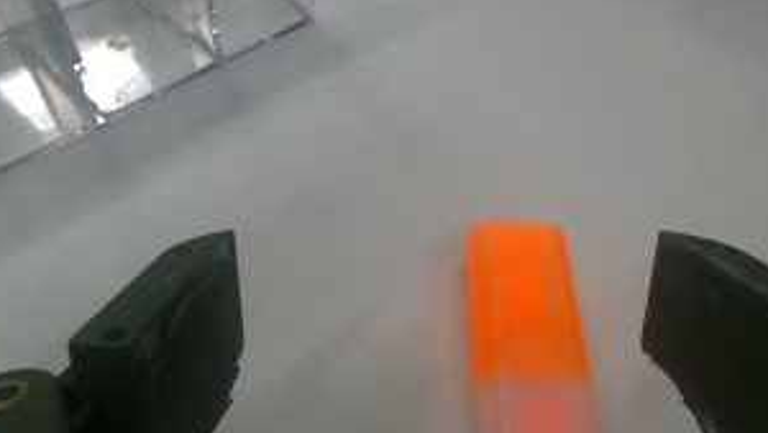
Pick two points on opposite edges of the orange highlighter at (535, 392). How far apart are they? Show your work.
Real size ≈ 2.4 cm
Endpoints: (474, 396), (592, 389)
Apparent size = √((592 − 474)² + (396 − 389)²) = 118 px
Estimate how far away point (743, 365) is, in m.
0.074
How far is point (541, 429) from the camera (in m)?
0.108
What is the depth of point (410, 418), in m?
0.122
